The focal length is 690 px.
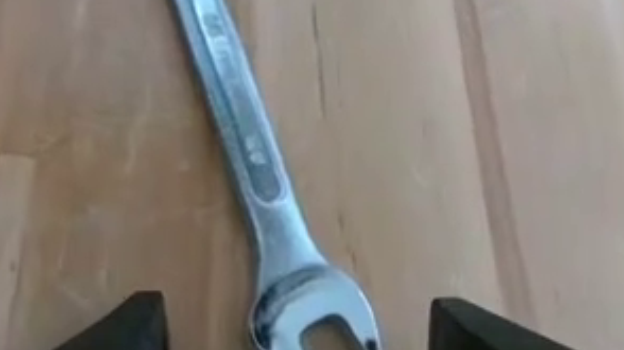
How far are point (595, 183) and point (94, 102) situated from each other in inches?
3.95

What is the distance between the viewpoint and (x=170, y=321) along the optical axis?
108mm

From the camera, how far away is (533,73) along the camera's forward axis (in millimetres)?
155

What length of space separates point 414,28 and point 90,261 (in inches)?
3.32

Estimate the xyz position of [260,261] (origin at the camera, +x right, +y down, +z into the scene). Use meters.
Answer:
(-0.009, 0.015, 0.116)

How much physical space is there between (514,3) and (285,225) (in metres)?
0.082

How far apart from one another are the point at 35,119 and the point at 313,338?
6.2 centimetres

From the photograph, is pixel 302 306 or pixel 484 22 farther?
pixel 484 22

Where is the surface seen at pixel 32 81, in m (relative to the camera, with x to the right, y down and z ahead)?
(-0.051, -0.017, 0.121)

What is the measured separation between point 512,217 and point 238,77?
0.059 m

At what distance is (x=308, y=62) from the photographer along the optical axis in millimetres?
140

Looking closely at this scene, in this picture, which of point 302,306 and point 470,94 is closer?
point 302,306

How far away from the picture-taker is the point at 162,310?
0.100m

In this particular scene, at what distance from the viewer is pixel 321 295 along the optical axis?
113 mm

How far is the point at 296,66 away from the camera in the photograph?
0.454ft

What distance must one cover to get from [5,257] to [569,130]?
0.114 m

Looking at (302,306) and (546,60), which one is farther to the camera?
(546,60)

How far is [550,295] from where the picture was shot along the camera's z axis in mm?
132

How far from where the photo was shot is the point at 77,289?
0.107 meters

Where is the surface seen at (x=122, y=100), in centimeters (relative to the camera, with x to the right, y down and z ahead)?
(-3.5, -1.4, 12.5)

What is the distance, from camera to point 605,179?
147mm
